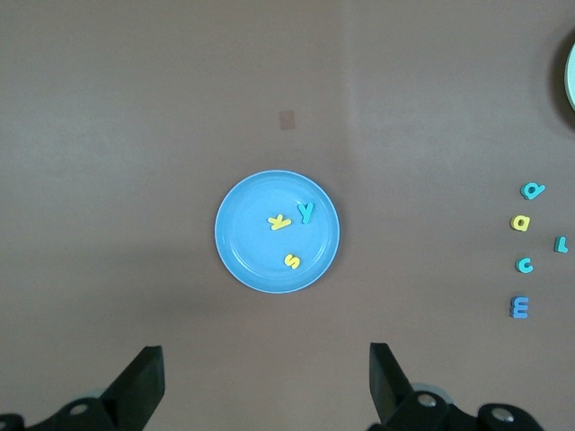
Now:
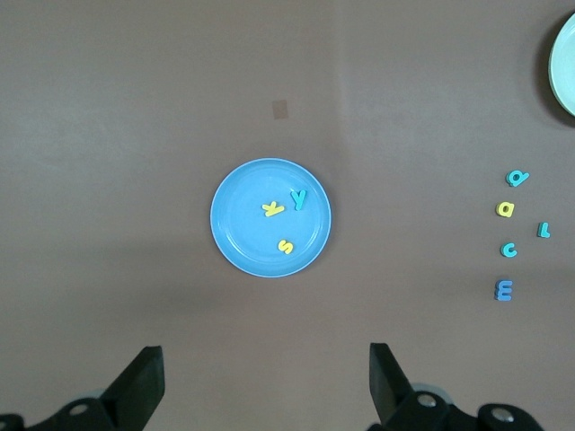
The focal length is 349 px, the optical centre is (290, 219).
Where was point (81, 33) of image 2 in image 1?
[85, 43]
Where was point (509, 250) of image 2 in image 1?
[525, 265]
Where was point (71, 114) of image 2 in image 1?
[74, 125]
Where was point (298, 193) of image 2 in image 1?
[305, 206]
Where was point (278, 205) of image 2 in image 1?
[284, 218]
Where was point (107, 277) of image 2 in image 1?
[108, 292]
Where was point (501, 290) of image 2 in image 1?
[517, 307]
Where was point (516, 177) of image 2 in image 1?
[531, 189]
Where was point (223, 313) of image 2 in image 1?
[227, 330]
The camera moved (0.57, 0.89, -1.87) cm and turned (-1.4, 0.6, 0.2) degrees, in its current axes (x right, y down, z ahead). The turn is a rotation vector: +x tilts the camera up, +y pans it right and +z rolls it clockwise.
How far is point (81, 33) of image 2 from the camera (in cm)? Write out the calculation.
In image 1: (85, 43)
Lens distortion: small
Without the rotation = (85, 43) rotated by (1.4, -0.6, -0.2) degrees = (77, 32)
Shift in x = 77 - 81 = -4 px, too small to triangulate
Depth by eye ≈ 55.7 cm
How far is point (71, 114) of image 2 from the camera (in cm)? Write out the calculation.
In image 1: (74, 125)
Lens distortion: small
Without the rotation = (74, 125) rotated by (1.4, -0.6, -0.2) degrees = (67, 116)
Shift in x = 67 - 71 = -4 px, too small to triangulate
Depth by eye ≈ 57.3 cm
